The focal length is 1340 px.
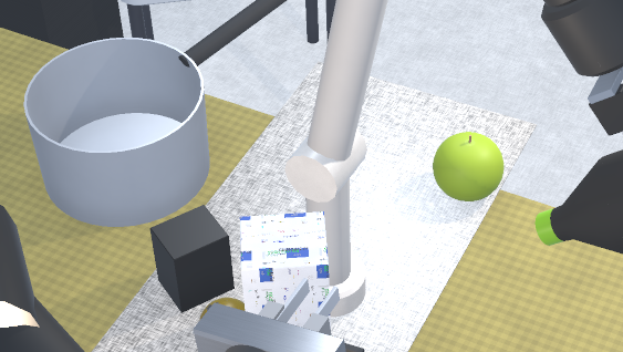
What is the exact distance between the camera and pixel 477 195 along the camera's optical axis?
1.48 meters

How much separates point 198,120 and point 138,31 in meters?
1.13

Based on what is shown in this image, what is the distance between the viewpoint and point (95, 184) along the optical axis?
1454 millimetres

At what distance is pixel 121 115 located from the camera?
1.63 metres

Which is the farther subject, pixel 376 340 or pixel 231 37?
pixel 231 37

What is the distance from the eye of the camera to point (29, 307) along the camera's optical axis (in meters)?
0.90

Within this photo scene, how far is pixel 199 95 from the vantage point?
1.54m

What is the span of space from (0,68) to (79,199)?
1.044 feet

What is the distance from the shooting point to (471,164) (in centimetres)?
145.9

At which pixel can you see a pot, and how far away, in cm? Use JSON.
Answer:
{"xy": [128, 113], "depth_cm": 163.6}

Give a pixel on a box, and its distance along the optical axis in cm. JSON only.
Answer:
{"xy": [193, 258], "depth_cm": 136.0}

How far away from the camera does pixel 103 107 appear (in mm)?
1622

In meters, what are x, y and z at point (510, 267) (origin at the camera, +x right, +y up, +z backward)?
(0.214, -0.098, -1.437)

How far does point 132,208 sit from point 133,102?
7.53 inches

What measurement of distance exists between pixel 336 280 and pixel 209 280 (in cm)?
13.4

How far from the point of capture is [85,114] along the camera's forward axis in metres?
1.61

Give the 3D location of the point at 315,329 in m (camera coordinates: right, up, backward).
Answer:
(0.003, -0.116, -1.010)
